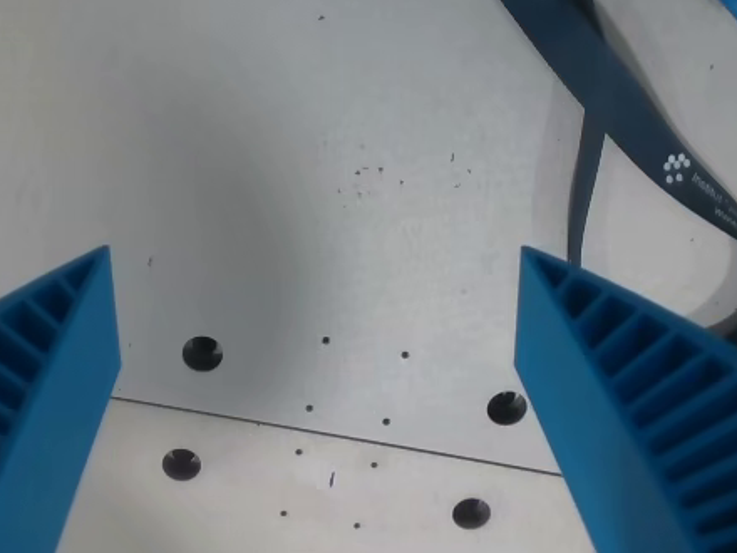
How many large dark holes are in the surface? There are four large dark holes in the surface.
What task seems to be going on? It isn't clear, but the open gripper may be about to pick up the dark strap.
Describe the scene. Two blue ribbed gripper fingers reach in over a pale grey surface with large and small dark holes and a thin seam across it. A dark strap with white printing lies at the upper right, and the space between the fingers is empty.
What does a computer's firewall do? It monitors network traffic and blocks connections that aren't allowed.
Report the point-to-point distance between the spot at pixel <86, 74> and the dark blue printed lanyard at <568, 14>. 18.4 centimeters
is the dark blue printed lanyard at <568, 14> closer than 90 centimeters to the camera
True or false? true
camera to the grey table at <116, 47> distance pls 38.5 centimeters
Checking: how far is the spot at pixel <30, 2> from my camera right now? 37.6 centimeters
